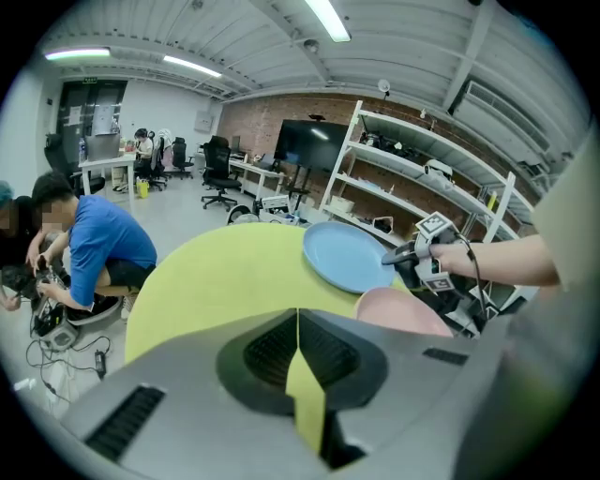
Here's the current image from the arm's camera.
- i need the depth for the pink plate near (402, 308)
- approx. 0.24 m
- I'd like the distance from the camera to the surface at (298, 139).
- approx. 1.92 m
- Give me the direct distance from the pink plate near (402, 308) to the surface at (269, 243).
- approx. 0.33 m
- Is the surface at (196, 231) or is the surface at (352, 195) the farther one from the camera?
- the surface at (352, 195)
